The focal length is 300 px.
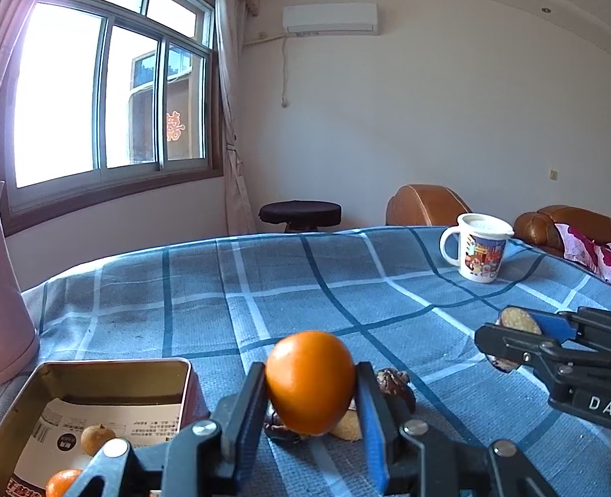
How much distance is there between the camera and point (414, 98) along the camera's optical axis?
7.137 feet

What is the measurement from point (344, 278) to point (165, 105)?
1.751m

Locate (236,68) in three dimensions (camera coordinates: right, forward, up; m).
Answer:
(-0.536, 2.040, 1.438)

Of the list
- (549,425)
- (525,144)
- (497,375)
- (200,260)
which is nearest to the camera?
(549,425)

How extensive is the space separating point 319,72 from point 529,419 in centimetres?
265.0

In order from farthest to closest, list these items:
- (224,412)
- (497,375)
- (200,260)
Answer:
(200,260), (497,375), (224,412)

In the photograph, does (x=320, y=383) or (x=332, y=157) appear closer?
(x=320, y=383)

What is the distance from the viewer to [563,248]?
1741 millimetres

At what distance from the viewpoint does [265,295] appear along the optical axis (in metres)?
0.378

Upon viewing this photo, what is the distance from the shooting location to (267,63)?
90.19 inches

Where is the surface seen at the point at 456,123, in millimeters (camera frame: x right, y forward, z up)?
(1241, 2163, 1091)

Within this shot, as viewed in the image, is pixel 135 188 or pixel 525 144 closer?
pixel 135 188

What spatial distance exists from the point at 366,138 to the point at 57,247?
2.242m

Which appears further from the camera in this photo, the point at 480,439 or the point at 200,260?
the point at 200,260

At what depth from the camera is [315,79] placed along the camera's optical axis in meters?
2.280

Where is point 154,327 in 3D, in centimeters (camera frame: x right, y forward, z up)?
(-17.4, 30.8, -8.5)

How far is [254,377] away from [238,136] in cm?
267.4

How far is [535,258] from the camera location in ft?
1.409

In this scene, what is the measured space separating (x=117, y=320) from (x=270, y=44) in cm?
271.3

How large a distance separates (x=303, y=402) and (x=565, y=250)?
2530 millimetres

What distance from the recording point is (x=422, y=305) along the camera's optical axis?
358 millimetres

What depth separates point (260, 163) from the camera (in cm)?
254.6

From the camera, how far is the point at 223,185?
236.5 cm
